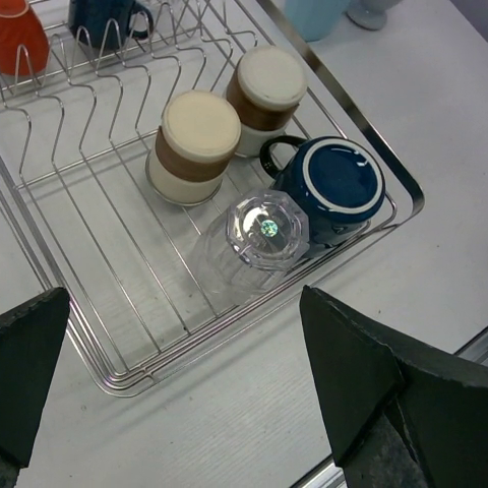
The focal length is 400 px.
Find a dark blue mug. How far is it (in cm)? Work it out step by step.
Position in the image: (332, 177)
Opposite edges: (308, 140), (352, 233)
Size in pixels = sqrt((352 - 308)**2 + (233 - 140)**2) = 103 px
Actual size ~ 8.6 cm
Depth = focal length * actual size / size in pixels = 400 * 8.6 / 103 = 33.4 cm
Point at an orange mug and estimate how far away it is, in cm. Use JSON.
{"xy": [9, 24], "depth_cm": 35.4}
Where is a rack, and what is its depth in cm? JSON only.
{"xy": [57, 139], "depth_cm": 37.4}
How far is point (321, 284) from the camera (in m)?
0.412
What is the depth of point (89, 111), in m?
0.424
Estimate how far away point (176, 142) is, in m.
0.307
